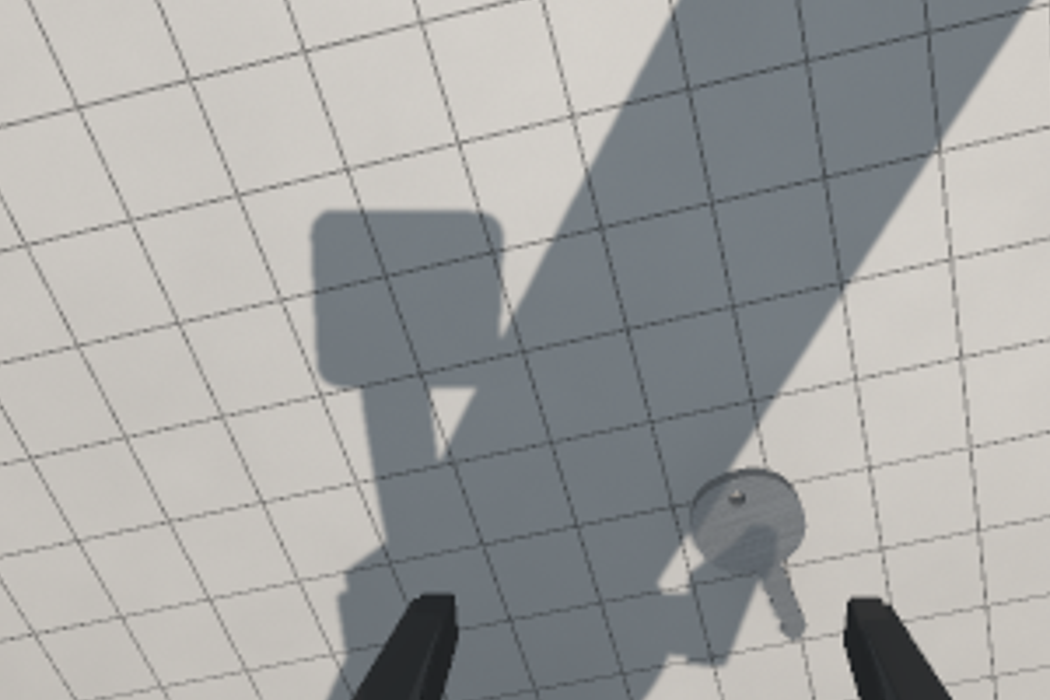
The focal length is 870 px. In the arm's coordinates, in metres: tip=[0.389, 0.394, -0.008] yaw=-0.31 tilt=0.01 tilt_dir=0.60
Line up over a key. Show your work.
Key: at (754, 533)
Going straight down, the gripper lands at: (647, 461)
Error right in the image ~ 0.027 m
Error up in the image ~ -0.018 m
Image right, in the arm's axes = (cos(yaw), sin(yaw)) = (cos(-0.31), sin(-0.31)) = (0.952, -0.305)
Image up, in the arm's axes = (-sin(yaw), cos(yaw)) = (0.305, 0.952)
Move = error right * image right + error up * image up = 0.027 * (0.952, -0.305) + (-0.018) * (0.305, 0.952) = (0.020, -0.025) m
Target = tip + move = (0.389, 0.394) + (0.020, -0.025) = (0.409, 0.369) m
Length of the move = sqrt(0.020**2 + (-0.025)**2) = 0.032 m
Lined up before moving (within 0.02 m)? 0.032 >= 0.02, so no
